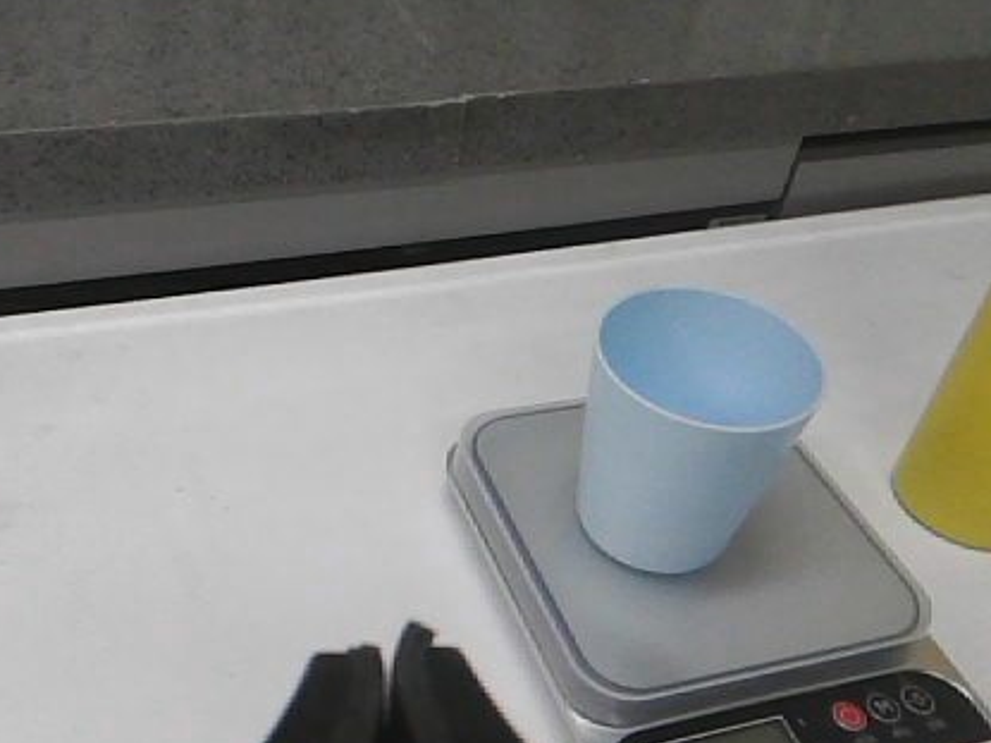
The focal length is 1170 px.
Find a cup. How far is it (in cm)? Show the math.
Location: (703, 378)
Opposite edges: (668, 573), (723, 294)
Size in pixels = sqrt((723 - 668)**2 + (573 - 294)**2) = 284 px
True size ~ 10.0 cm
Depth = focal length * true size / size in pixels = 1170 * 10.0 / 284 = 41.2 cm
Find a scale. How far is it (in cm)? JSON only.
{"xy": [777, 725], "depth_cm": 40.0}
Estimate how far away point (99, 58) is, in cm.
54.6
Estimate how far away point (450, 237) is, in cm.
62.7
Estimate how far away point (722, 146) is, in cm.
64.8
